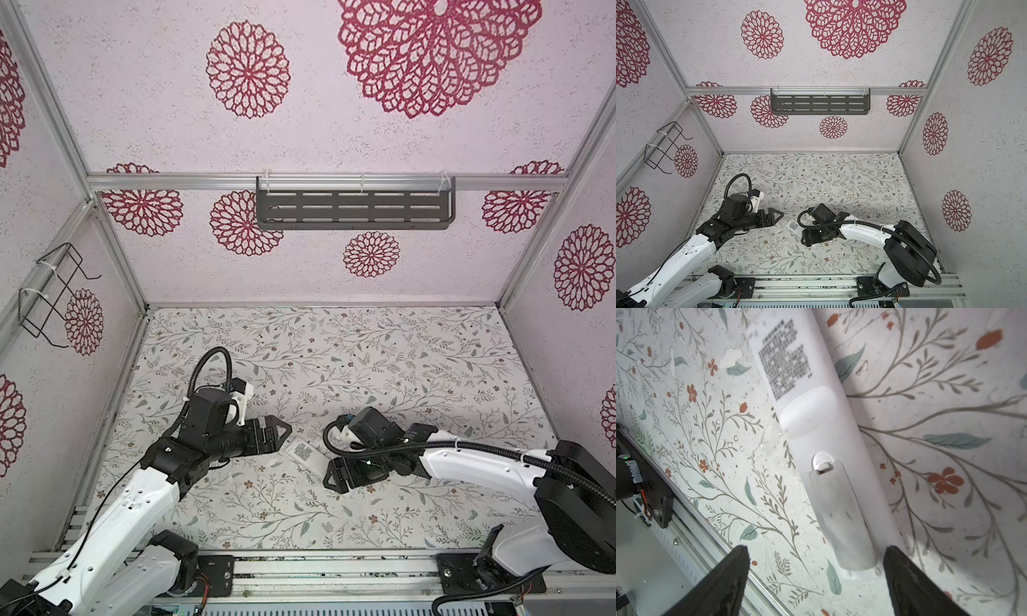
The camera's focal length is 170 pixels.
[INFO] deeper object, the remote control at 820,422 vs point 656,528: point 656,528
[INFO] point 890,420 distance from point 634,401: 0.37 m
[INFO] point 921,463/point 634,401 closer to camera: point 921,463
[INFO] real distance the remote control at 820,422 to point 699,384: 0.16 m
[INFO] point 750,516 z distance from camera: 0.18 m
